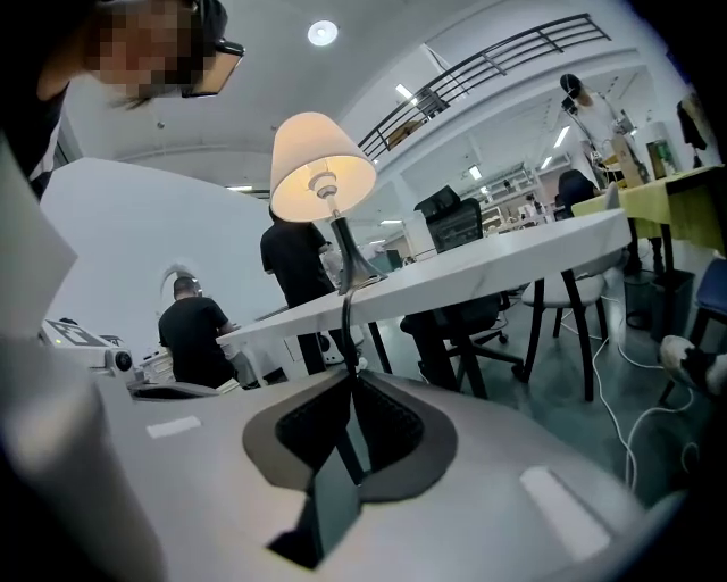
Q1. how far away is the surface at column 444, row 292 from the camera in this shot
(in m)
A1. Around 0.076 m.

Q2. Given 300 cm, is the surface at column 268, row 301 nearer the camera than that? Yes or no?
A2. yes

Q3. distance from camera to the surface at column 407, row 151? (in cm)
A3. 257.3 cm.

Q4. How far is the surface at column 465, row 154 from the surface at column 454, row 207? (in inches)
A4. 115.2 in or so.

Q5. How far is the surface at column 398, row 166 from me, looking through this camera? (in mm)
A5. 2802 mm from the camera.

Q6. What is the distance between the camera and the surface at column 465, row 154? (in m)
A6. 2.520 m, roughly.

